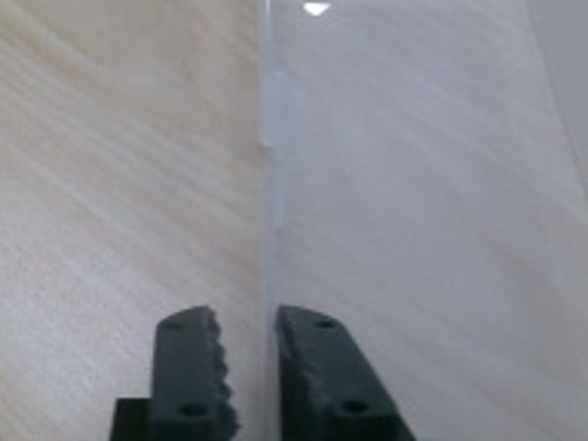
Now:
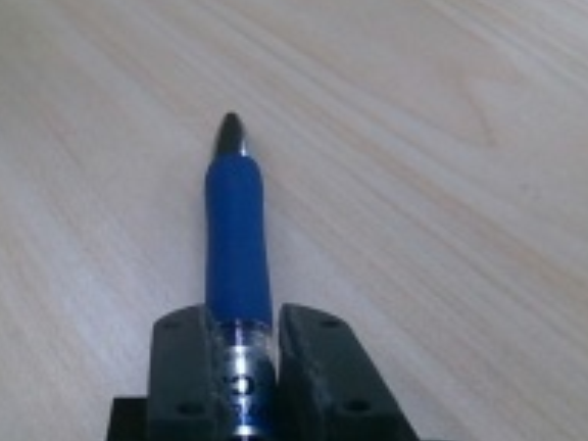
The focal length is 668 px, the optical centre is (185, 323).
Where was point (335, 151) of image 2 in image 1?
out of view
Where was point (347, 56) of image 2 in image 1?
out of view
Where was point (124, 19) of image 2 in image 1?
out of view
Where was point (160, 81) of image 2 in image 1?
out of view
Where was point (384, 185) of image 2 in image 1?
out of view
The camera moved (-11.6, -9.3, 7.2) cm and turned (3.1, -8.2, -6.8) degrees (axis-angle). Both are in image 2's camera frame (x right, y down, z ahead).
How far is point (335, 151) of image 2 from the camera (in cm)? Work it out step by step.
Same point in image 1: out of view, so can't triangulate
Estimated depth: about 14.5 cm
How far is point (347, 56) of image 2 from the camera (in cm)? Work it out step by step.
Same point in image 1: out of view, so can't triangulate
Estimated depth: about 16.2 cm
